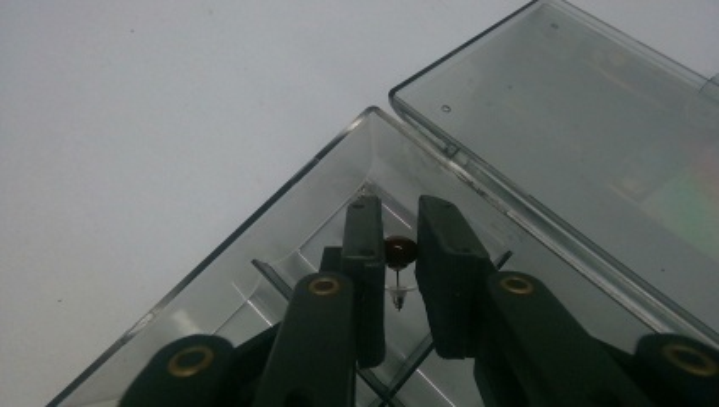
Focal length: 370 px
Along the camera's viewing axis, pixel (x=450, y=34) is 0.181 meters out.
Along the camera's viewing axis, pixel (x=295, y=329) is 0.057 meters out.
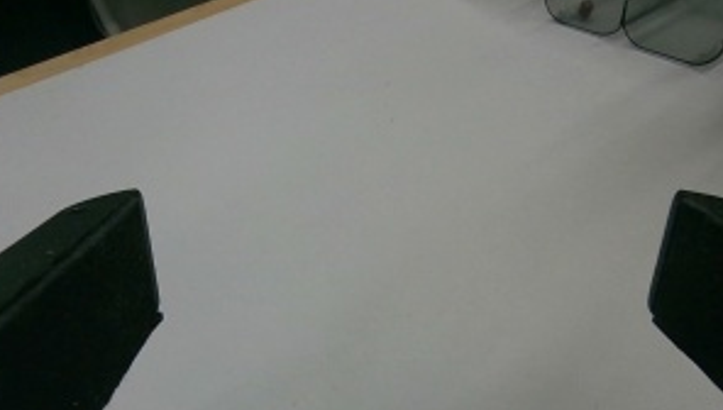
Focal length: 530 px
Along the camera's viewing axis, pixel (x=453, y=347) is 0.189 meters out.
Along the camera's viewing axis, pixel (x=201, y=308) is 0.222 meters out.
